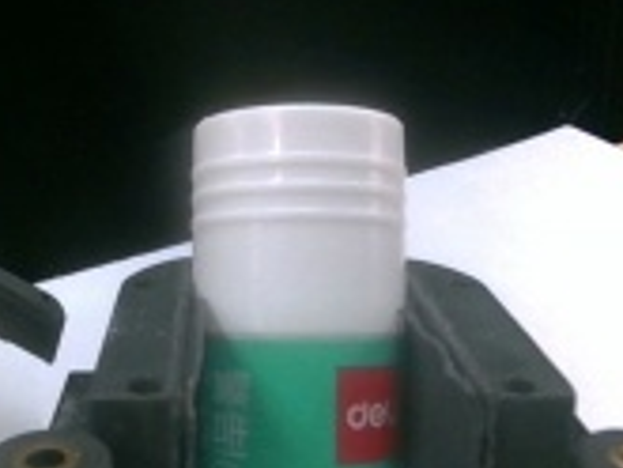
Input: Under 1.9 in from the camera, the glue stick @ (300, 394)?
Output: No
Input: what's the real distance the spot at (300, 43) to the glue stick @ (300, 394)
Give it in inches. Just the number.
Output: 34.0
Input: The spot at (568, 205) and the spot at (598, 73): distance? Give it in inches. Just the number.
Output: 29.7
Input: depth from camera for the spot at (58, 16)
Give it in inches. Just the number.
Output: 31.1
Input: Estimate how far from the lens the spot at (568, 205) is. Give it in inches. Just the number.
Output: 18.1
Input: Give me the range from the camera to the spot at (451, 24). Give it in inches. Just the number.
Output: 39.2
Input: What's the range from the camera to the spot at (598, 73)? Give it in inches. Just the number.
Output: 45.1
